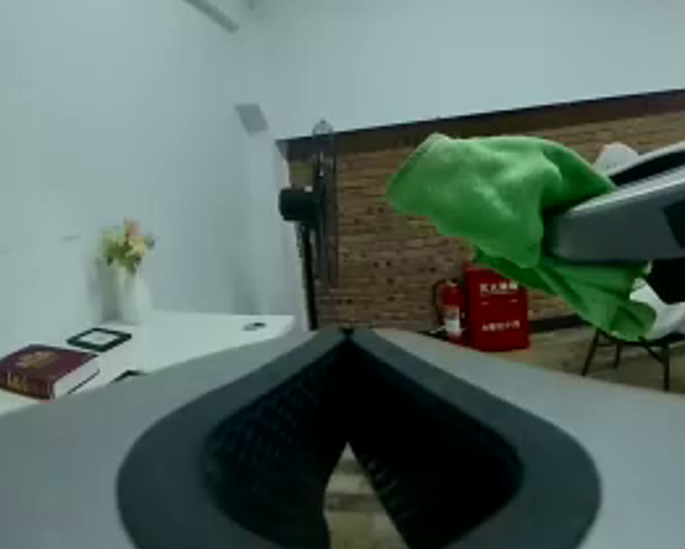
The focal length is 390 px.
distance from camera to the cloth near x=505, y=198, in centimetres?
Looks like 15 centimetres.
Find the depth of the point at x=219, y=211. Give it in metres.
Around 1.98 metres.
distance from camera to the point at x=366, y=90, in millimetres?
About 2126 millimetres from the camera.
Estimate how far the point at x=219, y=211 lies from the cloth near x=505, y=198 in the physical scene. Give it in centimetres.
Best guess: 198 centimetres.
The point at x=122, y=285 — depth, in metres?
About 1.28 metres from the camera.
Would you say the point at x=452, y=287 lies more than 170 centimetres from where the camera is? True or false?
True
